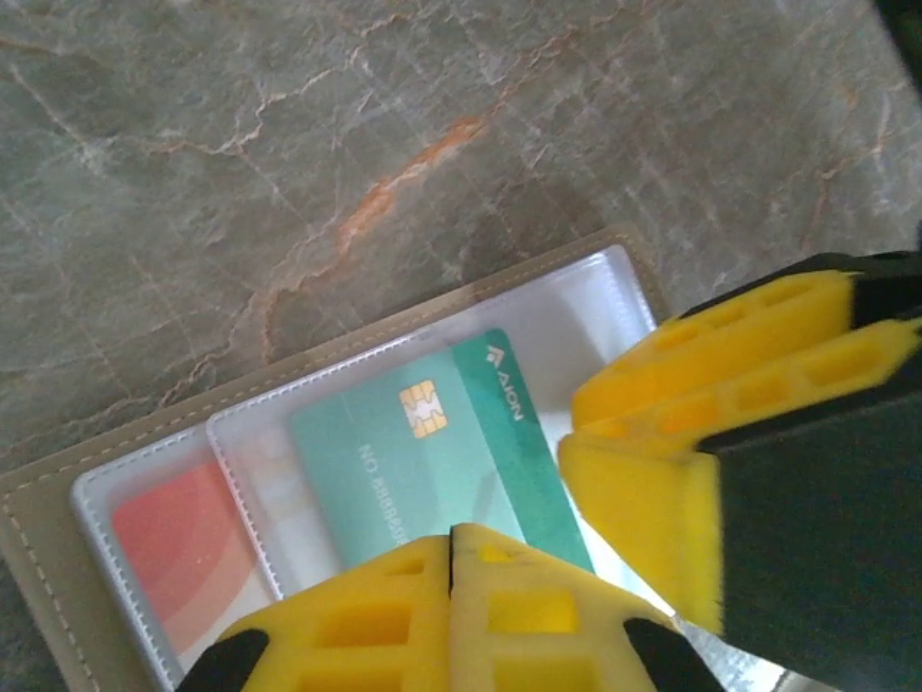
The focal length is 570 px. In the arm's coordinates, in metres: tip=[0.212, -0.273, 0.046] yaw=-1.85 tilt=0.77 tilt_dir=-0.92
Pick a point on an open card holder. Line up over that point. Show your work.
Open card holder: pixel (58, 532)
Where the gripper would land: (395, 531)
Error right in the image ≈ -0.061 m
Error up in the image ≈ 0.004 m
Image right, in the arm's axes = (cos(yaw), sin(yaw)) = (cos(-1.85), sin(-1.85)) = (-0.276, -0.961)
Image up, in the arm's axes = (-sin(yaw), cos(yaw)) = (0.961, -0.276)
Move = error right · image right + error up · image up = -0.061 · (-0.276, -0.961) + 0.004 · (0.961, -0.276) = (0.021, 0.058) m
Target = tip + move = (0.212, -0.273) + (0.021, 0.058) = (0.233, -0.215) m
Length of the move = √(0.021² + 0.058²) = 0.062 m
Lined up already (within 0.02 m)? 0.062 ≥ 0.02, so no
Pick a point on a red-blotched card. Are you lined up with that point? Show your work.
Red-blotched card: pixel (173, 555)
Where the gripper would land: (395, 531)
Error right in the image ≈ -0.042 m
Error up in the image ≈ -0.001 m
Image right, in the arm's axes = (cos(yaw), sin(yaw)) = (cos(-1.85), sin(-1.85)) = (-0.276, -0.961)
Image up, in the arm's axes = (-sin(yaw), cos(yaw)) = (0.961, -0.276)
Move = error right · image right + error up · image up = -0.042 · (-0.276, -0.961) + (-0.001) · (0.961, -0.276) = (0.011, 0.041) m
Target = tip + move = (0.212, -0.273) + (0.011, 0.041) = (0.223, -0.232) m
Length of the move = √(0.011² + 0.041²) = 0.042 m
Lined up (within 0.02 m)? 0.042 ≥ 0.02, so no
